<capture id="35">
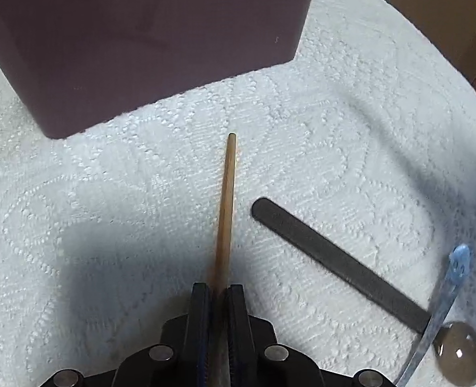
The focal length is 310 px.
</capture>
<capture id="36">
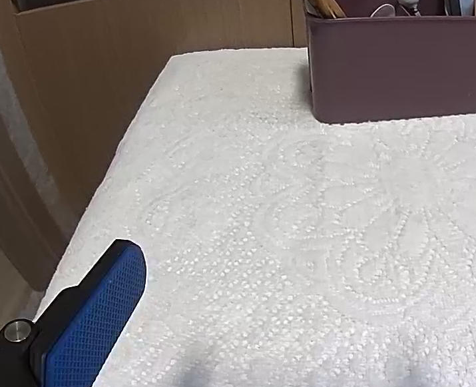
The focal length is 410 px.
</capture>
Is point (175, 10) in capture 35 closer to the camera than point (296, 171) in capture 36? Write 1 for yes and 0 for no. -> 1
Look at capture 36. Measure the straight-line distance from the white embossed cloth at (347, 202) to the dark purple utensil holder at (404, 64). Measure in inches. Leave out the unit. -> 5.3
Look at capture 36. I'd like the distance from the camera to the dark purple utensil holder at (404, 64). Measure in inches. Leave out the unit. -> 12.5
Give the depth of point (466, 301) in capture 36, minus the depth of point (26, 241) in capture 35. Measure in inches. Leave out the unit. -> 3.7
